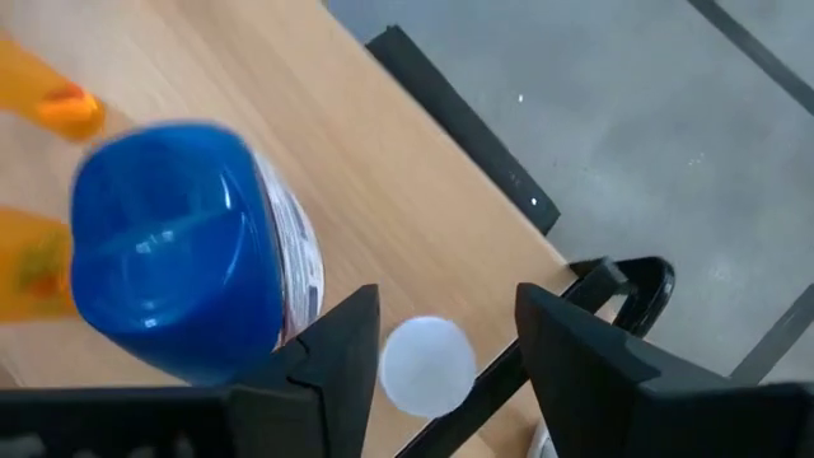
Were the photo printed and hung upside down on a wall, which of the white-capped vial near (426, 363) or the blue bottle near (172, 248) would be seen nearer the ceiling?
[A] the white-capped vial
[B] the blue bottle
A

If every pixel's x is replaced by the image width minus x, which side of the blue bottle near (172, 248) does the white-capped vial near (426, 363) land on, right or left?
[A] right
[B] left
B

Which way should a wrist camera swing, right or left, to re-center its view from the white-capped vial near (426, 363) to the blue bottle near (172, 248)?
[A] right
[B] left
B

